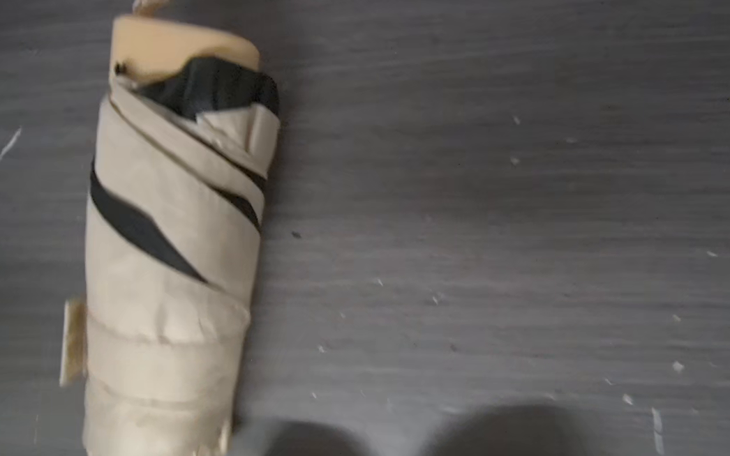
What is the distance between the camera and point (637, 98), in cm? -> Somewhere near 17.3 cm.
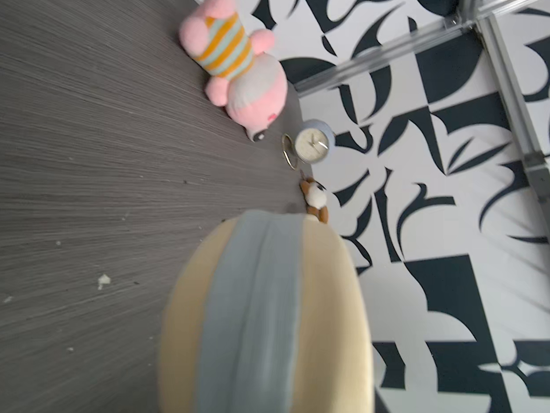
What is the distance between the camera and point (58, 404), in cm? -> Somewhere near 20.4 cm.
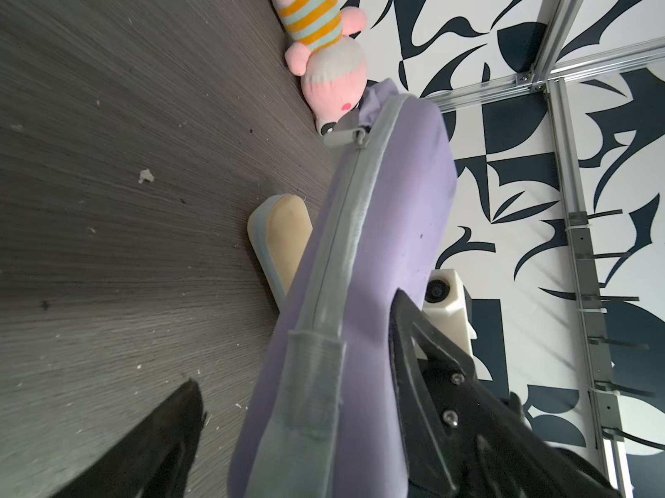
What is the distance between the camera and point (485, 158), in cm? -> Somewhere near 69.4 cm.
